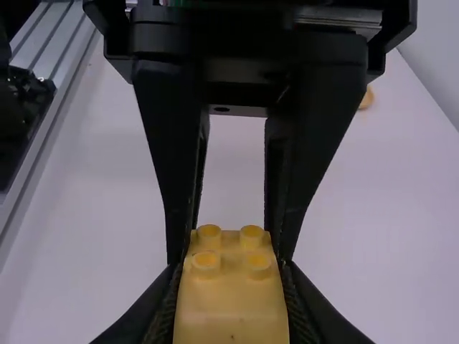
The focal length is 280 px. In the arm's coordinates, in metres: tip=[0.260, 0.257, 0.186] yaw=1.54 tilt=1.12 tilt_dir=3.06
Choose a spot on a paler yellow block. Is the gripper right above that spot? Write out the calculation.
Paler yellow block: pixel (230, 301)
Where the gripper would land: (232, 278)
Offset right in the image: about -0.002 m
Offset up in the image: about -0.010 m
Image right, in the arm's axes = (cos(yaw), sin(yaw)) = (cos(1.54), sin(1.54)) = (0.031, 1.000)
Image up, in the arm's axes = (-sin(yaw), cos(yaw)) = (-1.000, 0.031)
Move = offset right * image right + offset up * image up = -0.002 * (0.031, 1.000) + (-0.010) * (-1.000, 0.031) = (0.010, -0.002) m
Goal = tip + move = (0.260, 0.257) + (0.010, -0.002) = (0.270, 0.255) m
Distance to move = sqrt(0.010^2 + (-0.002)^2) = 0.010 m
Lined up (within 0.02 m)? 0.010 < 0.02, so yes
